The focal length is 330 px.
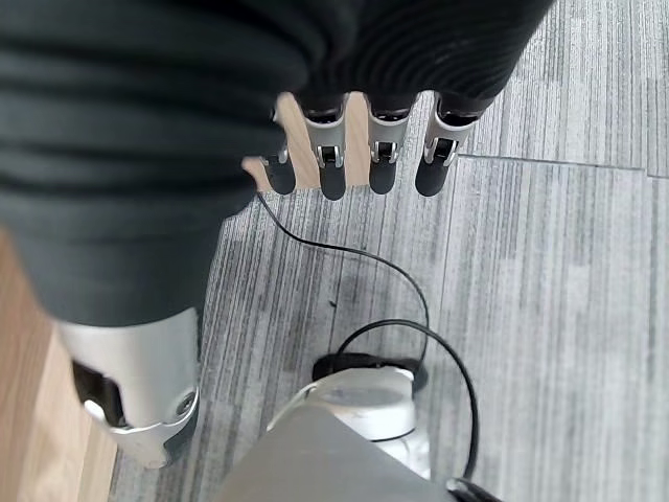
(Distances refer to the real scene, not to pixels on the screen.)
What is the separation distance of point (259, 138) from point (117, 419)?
0.225 ft

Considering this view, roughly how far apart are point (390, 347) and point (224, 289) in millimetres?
305

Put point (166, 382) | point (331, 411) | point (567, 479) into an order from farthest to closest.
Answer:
point (567, 479), point (331, 411), point (166, 382)

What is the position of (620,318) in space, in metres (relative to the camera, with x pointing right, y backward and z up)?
(0.470, -0.508, -0.079)

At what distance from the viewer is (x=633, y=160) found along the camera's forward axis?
0.539 metres

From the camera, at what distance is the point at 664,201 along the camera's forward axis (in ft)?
1.720

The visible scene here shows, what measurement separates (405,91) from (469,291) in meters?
0.520

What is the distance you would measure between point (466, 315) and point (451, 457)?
0.220 metres

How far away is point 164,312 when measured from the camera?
0.204 feet

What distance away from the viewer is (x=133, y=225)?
4.8 centimetres

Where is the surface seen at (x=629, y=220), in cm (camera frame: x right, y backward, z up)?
(50.3, -52.6, 7.6)

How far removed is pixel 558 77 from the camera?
572mm

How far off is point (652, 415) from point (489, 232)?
36.0 centimetres

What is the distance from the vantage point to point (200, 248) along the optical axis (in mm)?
61

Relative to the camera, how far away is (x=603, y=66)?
22.33 inches

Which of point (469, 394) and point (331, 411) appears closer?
point (331, 411)

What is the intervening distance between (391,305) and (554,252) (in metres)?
0.274

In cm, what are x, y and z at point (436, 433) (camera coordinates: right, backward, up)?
(18.6, -51.7, -25.9)

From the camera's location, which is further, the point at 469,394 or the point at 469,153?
the point at 469,153

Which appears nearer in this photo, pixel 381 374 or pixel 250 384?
pixel 381 374

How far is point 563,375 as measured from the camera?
50.7 cm

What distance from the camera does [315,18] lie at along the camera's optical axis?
0.165 ft

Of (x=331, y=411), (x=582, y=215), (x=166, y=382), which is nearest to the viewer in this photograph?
(x=166, y=382)
